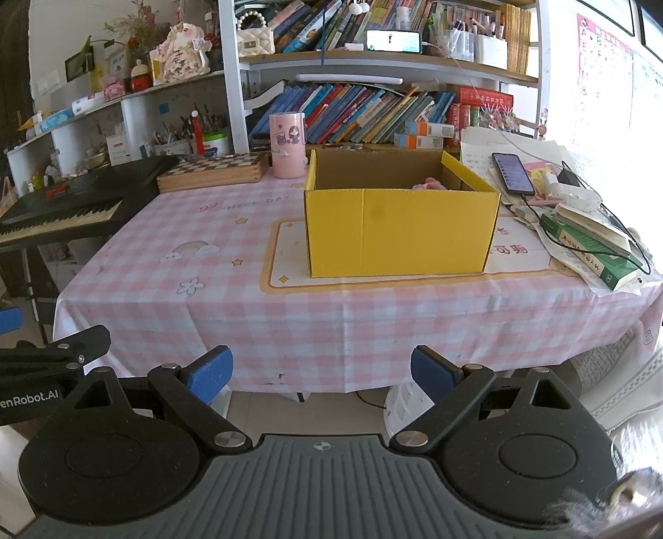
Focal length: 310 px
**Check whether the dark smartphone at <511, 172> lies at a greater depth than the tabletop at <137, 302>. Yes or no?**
Yes

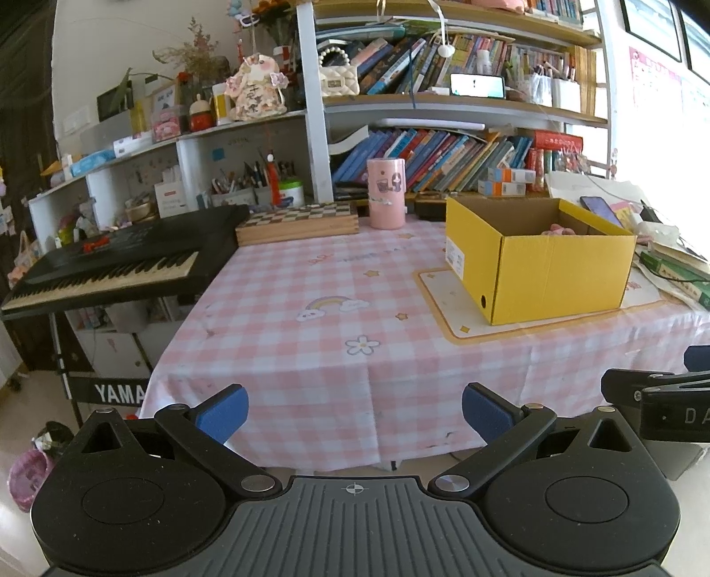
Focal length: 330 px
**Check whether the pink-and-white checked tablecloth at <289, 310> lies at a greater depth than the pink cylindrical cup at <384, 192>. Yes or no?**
No

